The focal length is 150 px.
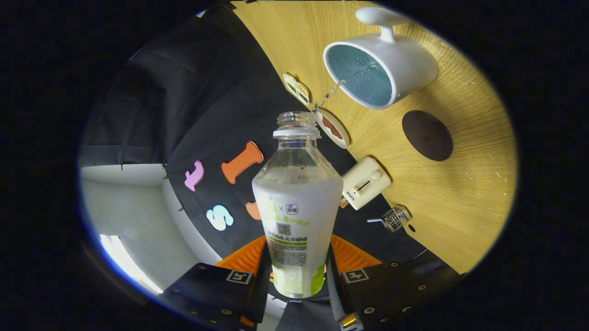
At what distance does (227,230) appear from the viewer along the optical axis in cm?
89.5

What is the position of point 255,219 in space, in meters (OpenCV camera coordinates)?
(-0.259, 0.333, 0.835)

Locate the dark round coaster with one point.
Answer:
(427,135)

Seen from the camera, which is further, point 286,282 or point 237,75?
point 237,75

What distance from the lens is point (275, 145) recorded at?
79.4 centimetres

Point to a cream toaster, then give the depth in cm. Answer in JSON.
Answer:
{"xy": [366, 182], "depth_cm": 42.8}

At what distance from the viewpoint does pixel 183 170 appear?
0.975 meters

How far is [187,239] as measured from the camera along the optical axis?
1496mm

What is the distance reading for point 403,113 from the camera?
0.575ft

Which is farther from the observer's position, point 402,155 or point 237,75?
point 237,75

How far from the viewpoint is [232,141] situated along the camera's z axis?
0.847m

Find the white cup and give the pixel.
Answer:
(379, 69)

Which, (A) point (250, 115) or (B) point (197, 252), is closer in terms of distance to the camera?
(A) point (250, 115)

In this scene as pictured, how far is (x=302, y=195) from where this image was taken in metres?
0.078

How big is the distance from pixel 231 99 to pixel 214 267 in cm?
106.6

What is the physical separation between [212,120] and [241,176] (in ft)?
1.699

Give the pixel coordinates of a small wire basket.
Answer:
(395, 218)

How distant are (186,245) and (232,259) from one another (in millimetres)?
2462

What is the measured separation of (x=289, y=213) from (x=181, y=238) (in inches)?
98.53

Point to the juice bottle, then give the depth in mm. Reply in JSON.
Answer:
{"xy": [297, 207], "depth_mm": 80}

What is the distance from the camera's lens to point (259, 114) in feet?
2.638

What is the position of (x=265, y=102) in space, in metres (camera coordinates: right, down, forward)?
(-0.197, -0.472, 0.793)
